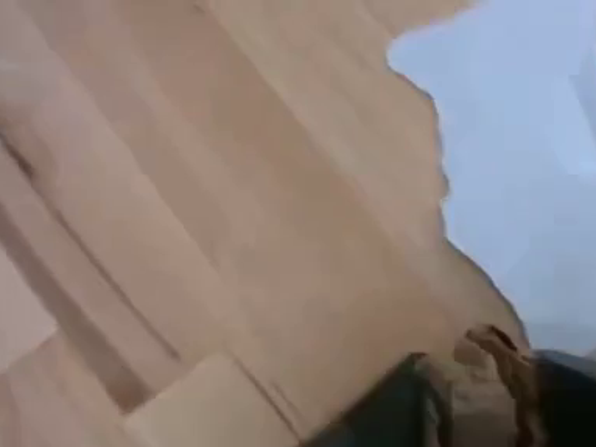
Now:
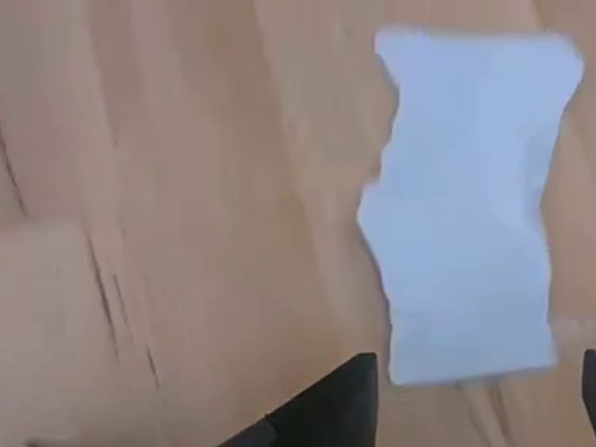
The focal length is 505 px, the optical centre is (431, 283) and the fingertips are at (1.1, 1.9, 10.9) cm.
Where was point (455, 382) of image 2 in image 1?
out of view
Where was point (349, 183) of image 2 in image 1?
[424, 204]
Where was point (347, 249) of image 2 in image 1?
[447, 264]
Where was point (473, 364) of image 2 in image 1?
out of view
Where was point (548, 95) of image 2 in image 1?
[574, 32]
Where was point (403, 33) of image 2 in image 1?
[412, 36]
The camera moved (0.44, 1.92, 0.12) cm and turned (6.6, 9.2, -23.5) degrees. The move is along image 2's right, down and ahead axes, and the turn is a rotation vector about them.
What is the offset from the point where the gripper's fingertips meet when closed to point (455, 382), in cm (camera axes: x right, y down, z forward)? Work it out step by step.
Same point in image 1: out of view, so can't triangulate
Estimated depth ~ 14.1 cm
Right of the camera = (x - centre x) * depth / focal length = (455 - 431) * 14.1 / 505 = 0.7 cm
Down from the camera = (y - centre y) * depth / focal length = (382 - 283) * 14.1 / 505 = 2.8 cm
Offset = (right, down, depth) - fingertips = (0.7, 2.8, 14.1) - (1.1, 1.9, 10.9) = (-0.4, 0.9, 3.2) cm
Between the fingers? no
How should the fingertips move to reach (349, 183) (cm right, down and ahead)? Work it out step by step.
Same point in image 1: (424, 204)
Lens distortion: small
Corrected for the turn = (424, 204) rotated by (-6.6, -9.2, 23.5) degrees = (365, 248)
Parallax in y = 248 - 183 = 65 px
Pixels from centre = 248 - 283 = -35 px
Depth = (focal length * move down - pixels from centre * move ahead) / parallax = (505 * 1.92 - (-35) * 0.12) / 65 = (969.6 - (-4.2)) / 65 = 973.8 / 65 = 15.0 cm
Right of the camera = (x - centre x) * depth / focal length = (349 - 431) * 15.0 / 505 = -2.4 cm
Down from the camera = (y - centre y) * depth / focal length = (183 - 283) * 15.0 / 505 = -3.0 cm
Offset = (right, down, depth) - fingertips = (-2.4, -3.0, 15.0) - (1.1, 1.9, 10.9) = (-3.5, -4.9, 4.1) cm
Between the fingers? no
